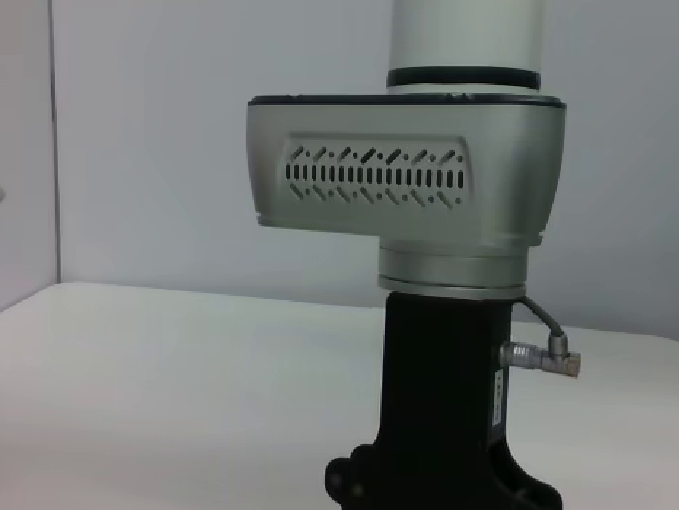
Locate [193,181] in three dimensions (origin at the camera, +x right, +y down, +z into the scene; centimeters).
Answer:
(-13.7, -6.9, 82.3)

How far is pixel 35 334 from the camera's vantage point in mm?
708

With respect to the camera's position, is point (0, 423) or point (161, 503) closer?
point (161, 503)

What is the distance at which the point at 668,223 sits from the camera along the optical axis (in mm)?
782

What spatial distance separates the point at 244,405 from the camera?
591 mm

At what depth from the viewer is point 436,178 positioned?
0.291m

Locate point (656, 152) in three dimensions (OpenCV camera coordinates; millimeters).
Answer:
(267, -87, 769)

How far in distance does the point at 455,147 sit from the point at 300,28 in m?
0.524

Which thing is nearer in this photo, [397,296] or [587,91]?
[397,296]

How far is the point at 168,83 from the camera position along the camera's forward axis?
80.1cm

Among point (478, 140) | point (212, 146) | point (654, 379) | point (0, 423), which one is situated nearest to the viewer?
point (478, 140)

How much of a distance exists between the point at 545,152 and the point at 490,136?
0.020 metres

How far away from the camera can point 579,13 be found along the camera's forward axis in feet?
2.461

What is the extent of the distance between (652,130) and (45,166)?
1.761 ft

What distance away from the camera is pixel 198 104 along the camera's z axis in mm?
804

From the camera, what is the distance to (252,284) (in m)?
0.844

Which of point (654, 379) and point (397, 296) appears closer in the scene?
point (397, 296)

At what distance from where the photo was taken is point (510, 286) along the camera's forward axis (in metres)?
0.308

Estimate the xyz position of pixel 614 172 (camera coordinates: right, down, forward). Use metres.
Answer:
(0.235, -0.071, 0.778)

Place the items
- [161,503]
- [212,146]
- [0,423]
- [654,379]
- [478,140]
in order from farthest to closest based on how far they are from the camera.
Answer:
[212,146]
[654,379]
[0,423]
[161,503]
[478,140]

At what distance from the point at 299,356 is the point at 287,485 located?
0.652 ft

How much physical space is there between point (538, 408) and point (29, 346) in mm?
380

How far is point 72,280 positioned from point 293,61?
0.305 m
